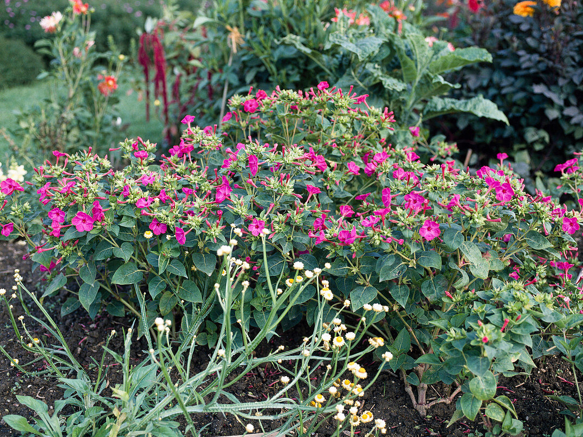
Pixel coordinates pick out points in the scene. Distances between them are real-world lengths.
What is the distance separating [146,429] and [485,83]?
3.21 meters

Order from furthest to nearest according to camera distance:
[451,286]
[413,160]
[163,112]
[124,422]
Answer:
[163,112], [413,160], [451,286], [124,422]

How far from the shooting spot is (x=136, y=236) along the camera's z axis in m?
1.80

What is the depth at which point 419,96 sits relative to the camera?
2.89 m

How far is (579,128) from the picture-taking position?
10.6 ft

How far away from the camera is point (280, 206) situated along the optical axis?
175 cm

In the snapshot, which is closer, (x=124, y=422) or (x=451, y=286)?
(x=124, y=422)

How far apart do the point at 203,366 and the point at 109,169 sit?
961 millimetres

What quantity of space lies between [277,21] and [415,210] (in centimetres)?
211

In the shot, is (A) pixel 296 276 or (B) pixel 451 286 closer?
(A) pixel 296 276

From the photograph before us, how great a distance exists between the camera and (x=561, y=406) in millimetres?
1731

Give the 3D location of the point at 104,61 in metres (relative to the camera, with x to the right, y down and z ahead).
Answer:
(-3.33, -2.80, 8.32)

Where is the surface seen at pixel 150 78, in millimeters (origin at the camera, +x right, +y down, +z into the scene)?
(-1928, -1917, 6394)

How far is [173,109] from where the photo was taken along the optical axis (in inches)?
163

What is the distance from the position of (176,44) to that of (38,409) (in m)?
3.85

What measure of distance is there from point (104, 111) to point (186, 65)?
3.20 feet

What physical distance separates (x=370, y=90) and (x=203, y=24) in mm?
1574

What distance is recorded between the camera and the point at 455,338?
1.36m

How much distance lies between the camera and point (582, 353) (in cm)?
154

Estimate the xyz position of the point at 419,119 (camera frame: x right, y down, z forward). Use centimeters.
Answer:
(85, -66, 310)

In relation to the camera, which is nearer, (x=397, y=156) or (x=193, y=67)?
(x=397, y=156)

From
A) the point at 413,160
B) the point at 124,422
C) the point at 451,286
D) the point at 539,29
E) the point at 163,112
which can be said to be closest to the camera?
the point at 124,422

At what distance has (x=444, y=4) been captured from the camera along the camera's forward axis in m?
8.77
